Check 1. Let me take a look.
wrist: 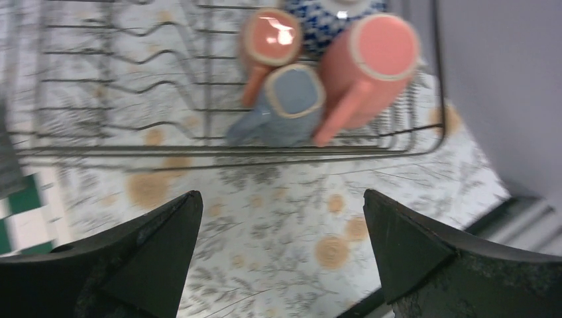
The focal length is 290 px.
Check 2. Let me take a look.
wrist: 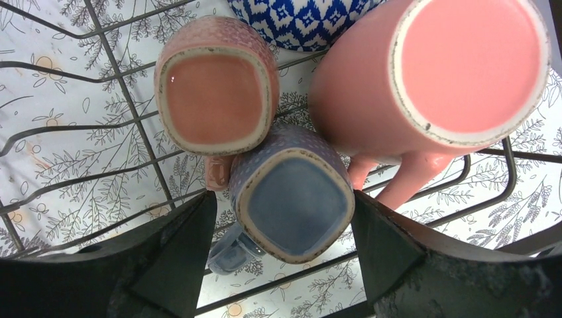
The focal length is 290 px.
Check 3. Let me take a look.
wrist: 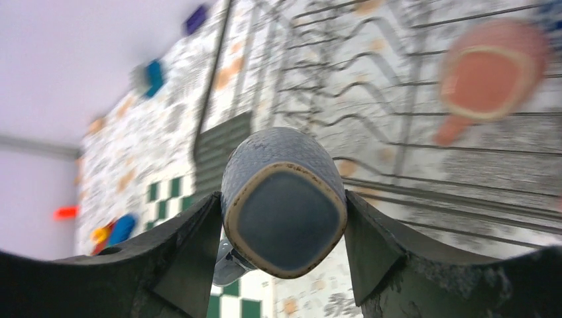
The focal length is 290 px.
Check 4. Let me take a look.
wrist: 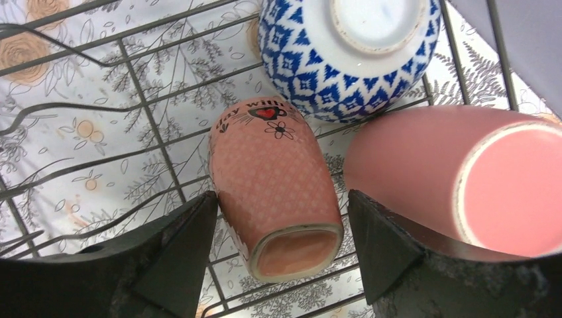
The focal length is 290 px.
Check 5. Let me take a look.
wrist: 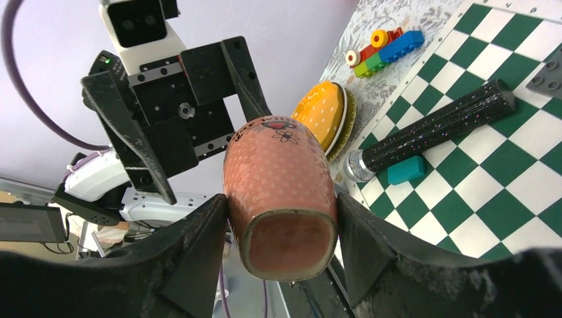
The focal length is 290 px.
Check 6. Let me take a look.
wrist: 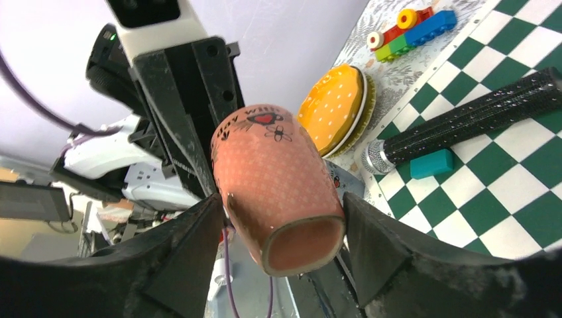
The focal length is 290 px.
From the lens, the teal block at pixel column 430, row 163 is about 351mm away.
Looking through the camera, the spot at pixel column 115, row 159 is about 415mm away.
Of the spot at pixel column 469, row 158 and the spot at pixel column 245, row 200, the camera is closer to the spot at pixel column 245, row 200.
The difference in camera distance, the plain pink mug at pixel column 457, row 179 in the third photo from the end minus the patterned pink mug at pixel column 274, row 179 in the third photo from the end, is -21mm.
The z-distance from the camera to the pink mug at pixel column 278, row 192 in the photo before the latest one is 123mm.
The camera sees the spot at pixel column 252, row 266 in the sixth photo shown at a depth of 713mm.
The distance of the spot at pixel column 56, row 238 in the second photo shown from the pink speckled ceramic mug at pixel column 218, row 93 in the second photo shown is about 210mm.
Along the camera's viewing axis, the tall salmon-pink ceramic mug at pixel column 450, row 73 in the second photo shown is 96mm out.
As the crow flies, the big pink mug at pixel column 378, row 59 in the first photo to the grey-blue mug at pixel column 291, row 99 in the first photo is 73mm.
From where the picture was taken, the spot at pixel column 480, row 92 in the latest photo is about 339mm away.
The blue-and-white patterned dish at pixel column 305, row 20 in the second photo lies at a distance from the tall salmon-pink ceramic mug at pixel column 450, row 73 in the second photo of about 94mm.
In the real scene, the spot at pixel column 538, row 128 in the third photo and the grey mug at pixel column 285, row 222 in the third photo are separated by 241mm, point to point.
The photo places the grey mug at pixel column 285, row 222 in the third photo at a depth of 111mm.
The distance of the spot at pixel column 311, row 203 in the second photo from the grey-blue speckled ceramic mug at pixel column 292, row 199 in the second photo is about 8mm.
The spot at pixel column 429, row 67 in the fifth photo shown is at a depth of 418mm.
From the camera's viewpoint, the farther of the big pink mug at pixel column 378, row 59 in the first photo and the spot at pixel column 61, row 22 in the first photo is the spot at pixel column 61, row 22 in the first photo.
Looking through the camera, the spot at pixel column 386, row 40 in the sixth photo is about 475mm away.
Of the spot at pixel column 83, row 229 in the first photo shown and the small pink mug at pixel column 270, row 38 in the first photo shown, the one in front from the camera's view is the small pink mug at pixel column 270, row 38 in the first photo shown.
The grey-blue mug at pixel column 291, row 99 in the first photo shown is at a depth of 224mm.
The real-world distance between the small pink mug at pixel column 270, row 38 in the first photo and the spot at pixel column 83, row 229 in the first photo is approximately 278mm.
